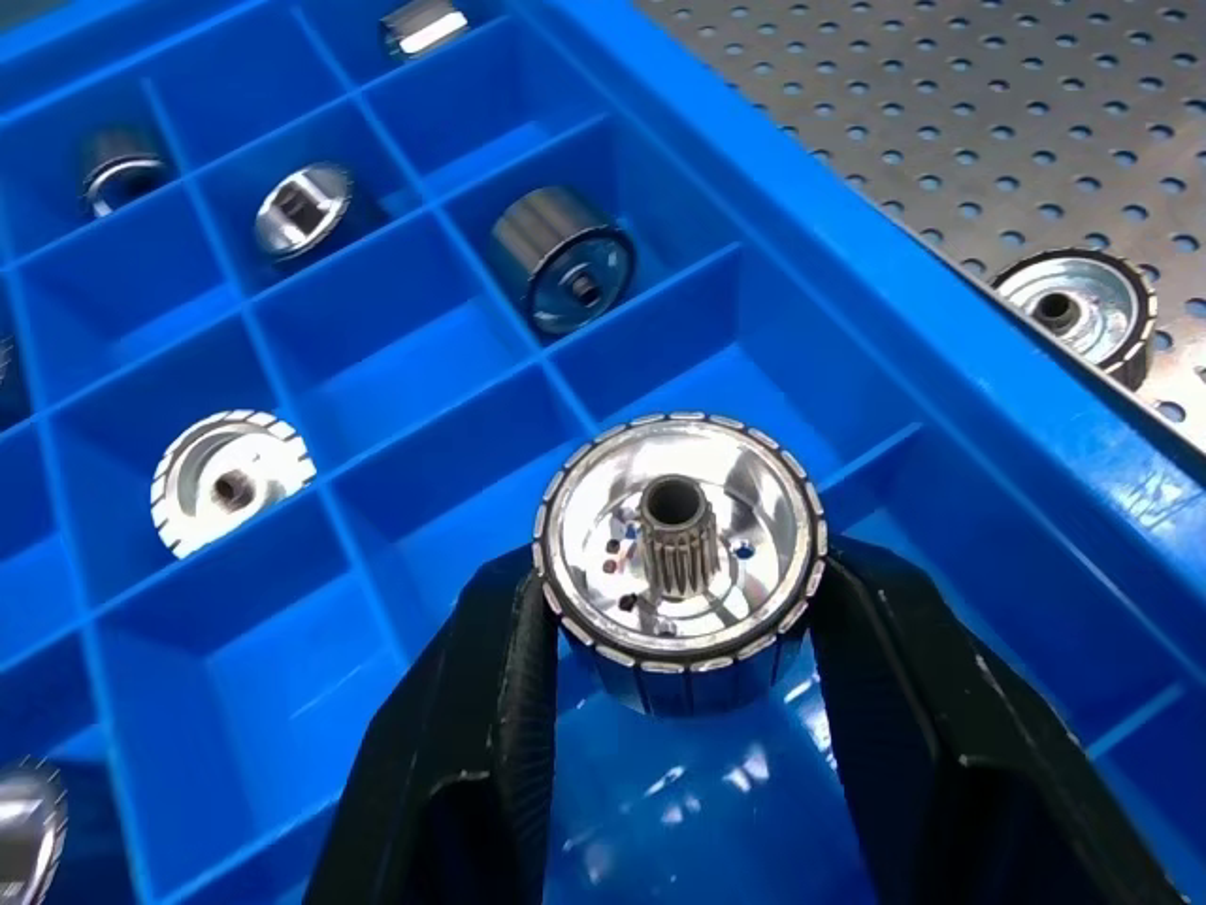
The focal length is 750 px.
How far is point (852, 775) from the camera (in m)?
0.09
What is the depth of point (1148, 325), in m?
0.17
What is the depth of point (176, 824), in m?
0.13
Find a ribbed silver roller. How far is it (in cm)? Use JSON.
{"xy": [681, 545], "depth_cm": 9.1}
